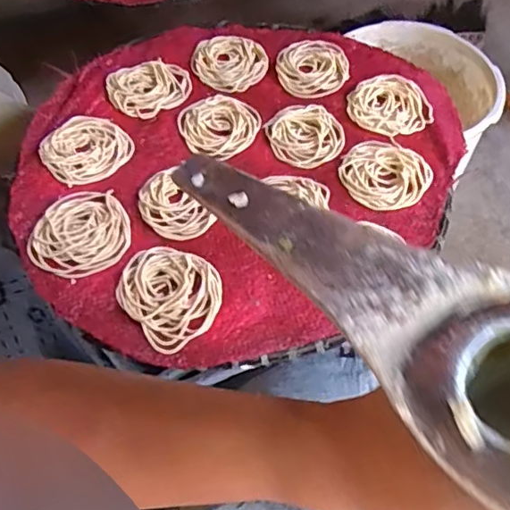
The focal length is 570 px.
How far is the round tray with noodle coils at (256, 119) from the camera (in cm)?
47.2
